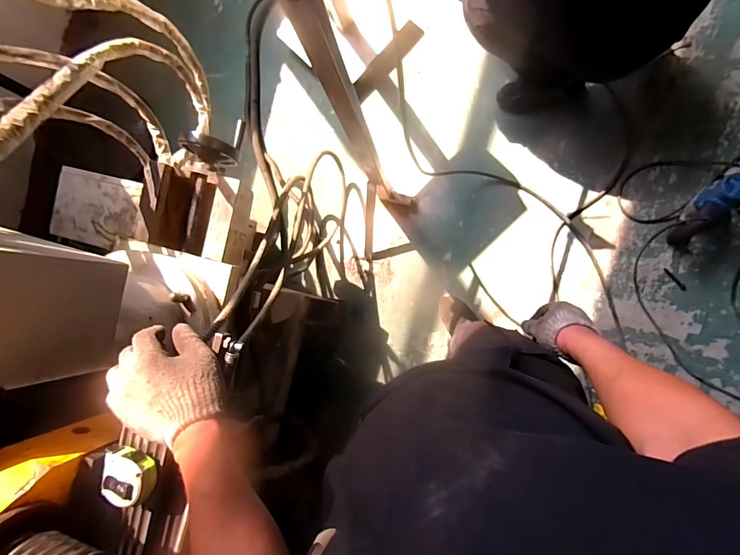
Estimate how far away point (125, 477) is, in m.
0.44
